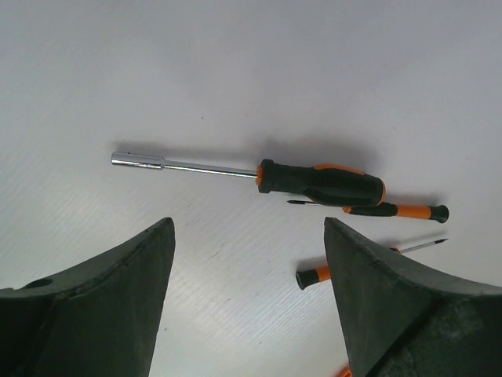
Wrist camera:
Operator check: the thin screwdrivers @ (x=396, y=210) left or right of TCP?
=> Right.
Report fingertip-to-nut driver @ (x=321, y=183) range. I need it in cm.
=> 9 cm.
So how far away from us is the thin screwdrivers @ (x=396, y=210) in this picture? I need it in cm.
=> 25 cm.
